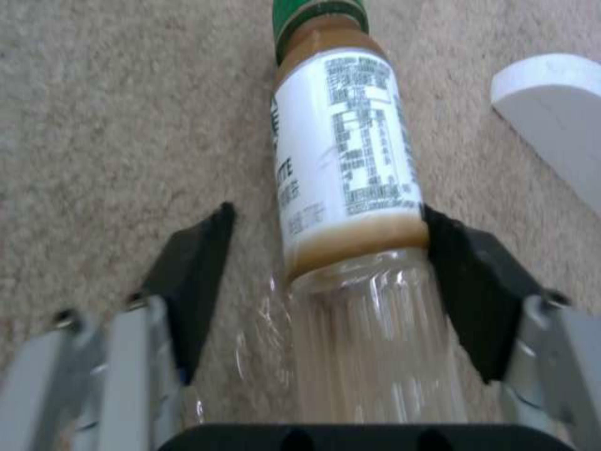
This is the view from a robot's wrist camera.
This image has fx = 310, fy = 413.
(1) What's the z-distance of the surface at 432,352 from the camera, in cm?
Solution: 9.7 centimetres
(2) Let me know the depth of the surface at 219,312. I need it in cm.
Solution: 11.8 centimetres
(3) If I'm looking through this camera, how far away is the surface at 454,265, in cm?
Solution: 9.9 centimetres
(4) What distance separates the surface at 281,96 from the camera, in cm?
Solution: 10.9 centimetres
